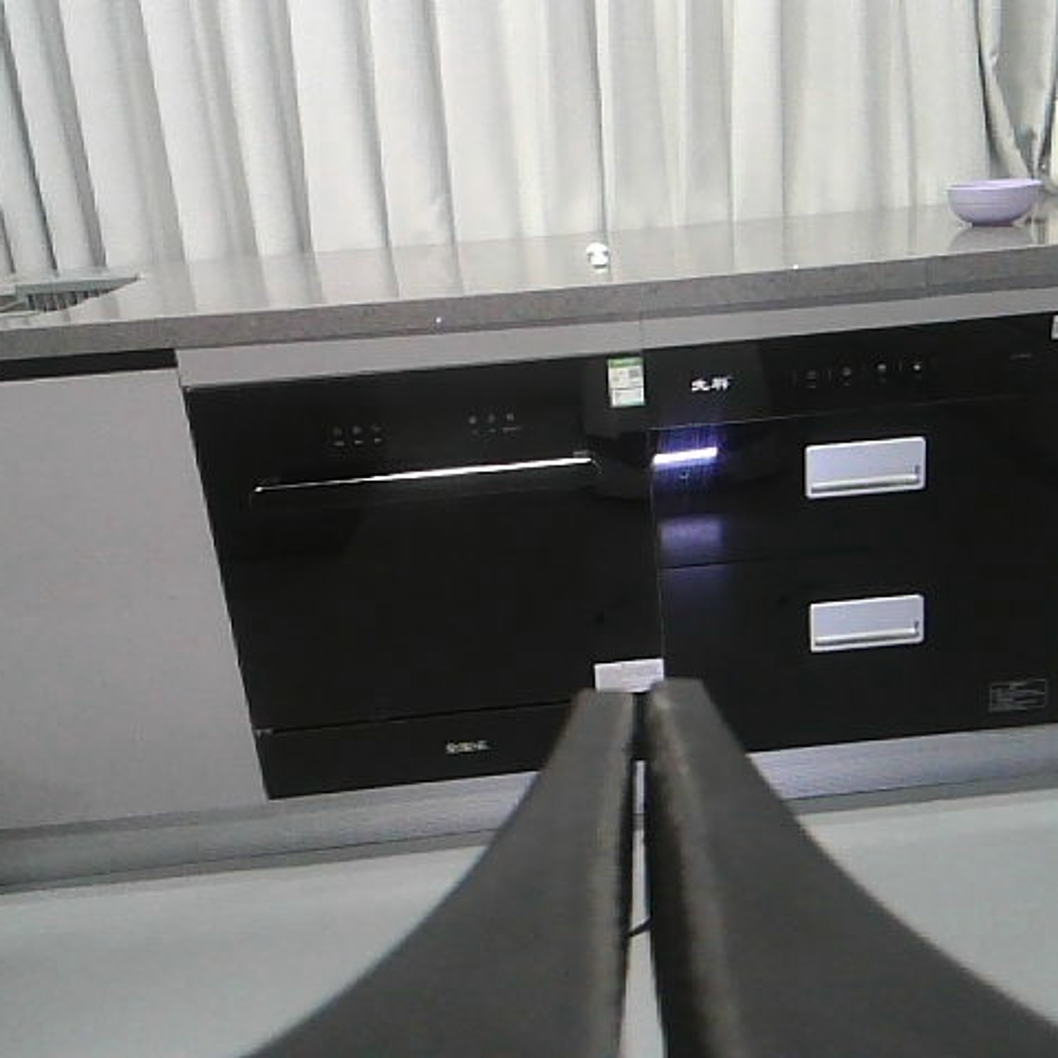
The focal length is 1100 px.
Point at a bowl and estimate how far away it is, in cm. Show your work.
Position in the image: (981, 199)
Endpoints: (951, 201), (1034, 201)
Size in pixels = 1034 - 951 = 83 px
True size ≈ 11.5 cm
Distance from the camera = focal length * true size / size in pixels = 1100 * 11.5 / 83 = 152.4 cm
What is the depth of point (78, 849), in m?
1.624
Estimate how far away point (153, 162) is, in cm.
197.8
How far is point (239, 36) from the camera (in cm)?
187.9
